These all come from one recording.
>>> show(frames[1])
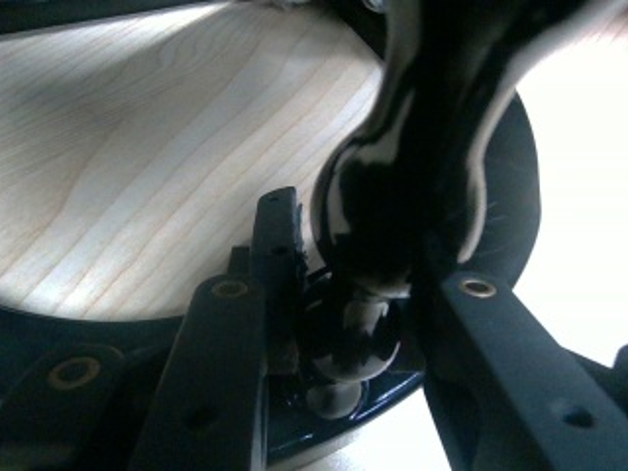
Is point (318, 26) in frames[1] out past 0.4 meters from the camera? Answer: No.
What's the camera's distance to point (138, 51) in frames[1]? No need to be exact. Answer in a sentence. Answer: It's about 0.19 meters away.
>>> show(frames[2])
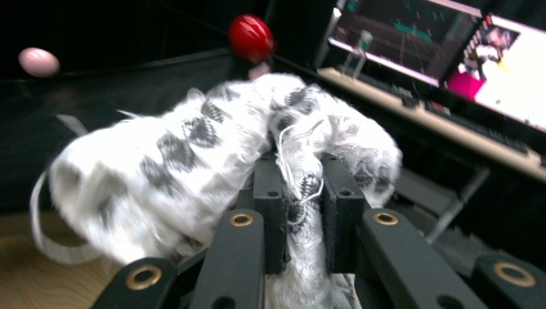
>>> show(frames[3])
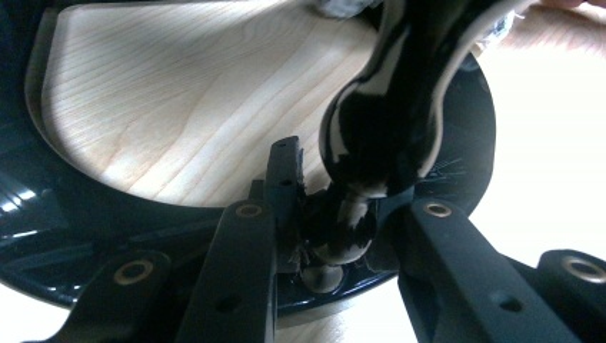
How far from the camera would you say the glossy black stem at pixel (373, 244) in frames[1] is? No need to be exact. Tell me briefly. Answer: 0.07 meters, roughly.
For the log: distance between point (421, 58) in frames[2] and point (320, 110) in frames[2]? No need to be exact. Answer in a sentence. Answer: The distance is about 1.50 meters.
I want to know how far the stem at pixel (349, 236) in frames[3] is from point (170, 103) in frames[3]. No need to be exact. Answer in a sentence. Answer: I'd say 0.11 meters.
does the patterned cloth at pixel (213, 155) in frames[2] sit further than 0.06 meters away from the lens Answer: Yes.
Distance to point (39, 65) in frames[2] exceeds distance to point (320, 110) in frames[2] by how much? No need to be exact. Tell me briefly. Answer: Looks like 0.19 meters.
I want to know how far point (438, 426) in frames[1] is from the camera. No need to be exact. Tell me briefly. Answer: 0.08 meters.
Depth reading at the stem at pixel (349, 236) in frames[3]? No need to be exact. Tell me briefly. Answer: 0.08 meters or so.
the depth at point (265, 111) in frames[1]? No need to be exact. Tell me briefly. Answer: Around 0.17 meters.
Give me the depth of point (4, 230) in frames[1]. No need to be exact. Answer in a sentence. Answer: I'd estimate 0.13 meters.
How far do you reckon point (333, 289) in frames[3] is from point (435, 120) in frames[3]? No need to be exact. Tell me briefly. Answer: Looks like 0.06 meters.
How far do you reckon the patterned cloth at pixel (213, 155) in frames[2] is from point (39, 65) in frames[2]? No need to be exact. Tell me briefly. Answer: About 0.32 meters, straight-line.
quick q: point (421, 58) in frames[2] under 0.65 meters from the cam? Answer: No.
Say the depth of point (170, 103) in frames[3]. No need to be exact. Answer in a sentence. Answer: Point (170, 103) in frames[3] sits about 0.15 meters away.
